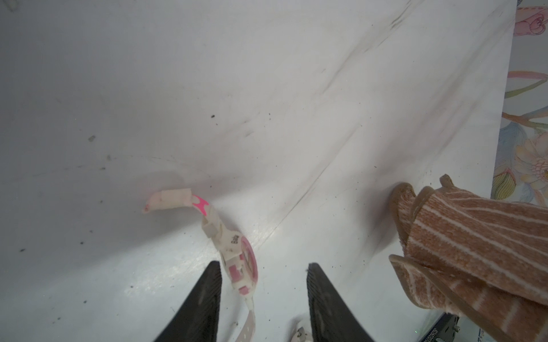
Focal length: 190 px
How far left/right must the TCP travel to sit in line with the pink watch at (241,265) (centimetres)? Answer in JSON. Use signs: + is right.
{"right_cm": -1.6}
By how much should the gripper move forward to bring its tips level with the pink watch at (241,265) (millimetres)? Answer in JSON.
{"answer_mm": 9}
